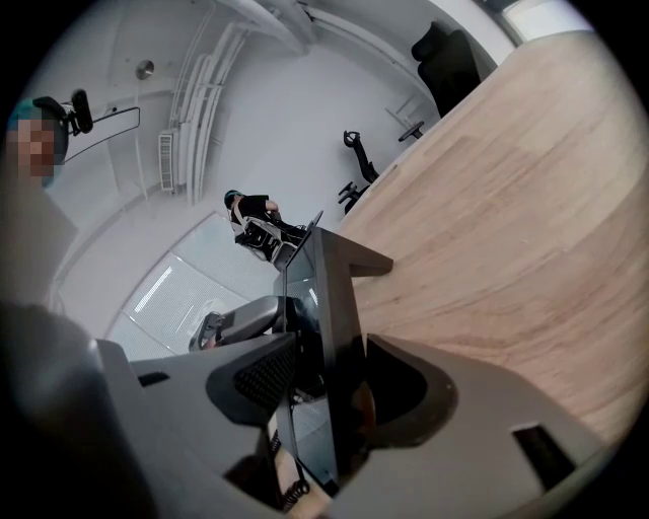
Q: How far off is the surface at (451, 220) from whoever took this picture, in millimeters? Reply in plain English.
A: The surface at (451, 220) lies at roughly 128 millimeters from the camera.
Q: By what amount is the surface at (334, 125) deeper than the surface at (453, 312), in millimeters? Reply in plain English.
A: Compared with the surface at (453, 312), the surface at (334, 125) is farther from the lens by 1364 millimeters.
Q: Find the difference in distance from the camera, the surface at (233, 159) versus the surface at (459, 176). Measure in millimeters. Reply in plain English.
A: Compared with the surface at (459, 176), the surface at (233, 159) is farther from the lens by 1788 millimeters.
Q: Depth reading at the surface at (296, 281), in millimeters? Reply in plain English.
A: The distance between the lens and the surface at (296, 281) is 147 millimeters.
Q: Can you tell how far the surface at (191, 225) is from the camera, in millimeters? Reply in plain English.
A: Measured from the camera, the surface at (191, 225) is 2004 millimeters away.
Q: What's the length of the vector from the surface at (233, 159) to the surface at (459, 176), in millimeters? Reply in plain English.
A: Taking depth into account, the surface at (233, 159) and the surface at (459, 176) are 2818 millimeters apart.
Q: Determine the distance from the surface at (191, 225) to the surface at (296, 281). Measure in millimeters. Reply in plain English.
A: As the crow flies, the surface at (191, 225) to the surface at (296, 281) is 2930 millimeters.
